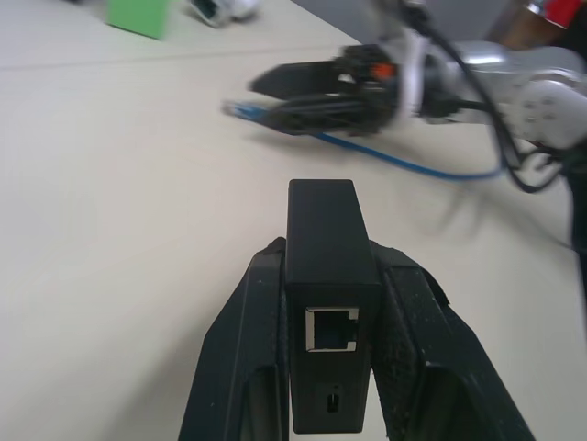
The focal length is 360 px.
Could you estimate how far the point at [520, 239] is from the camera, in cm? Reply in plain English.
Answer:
That's 31.6 cm.
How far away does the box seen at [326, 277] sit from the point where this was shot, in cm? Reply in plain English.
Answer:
It's roughly 7.0 cm from the lens.
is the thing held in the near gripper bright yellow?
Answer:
no, it's black
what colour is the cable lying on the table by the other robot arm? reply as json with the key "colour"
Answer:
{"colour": "blue"}
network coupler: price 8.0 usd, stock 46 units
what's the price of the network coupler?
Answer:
the network coupler costs 8.0 usd.
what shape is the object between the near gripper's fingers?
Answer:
it's a long rectangular block.
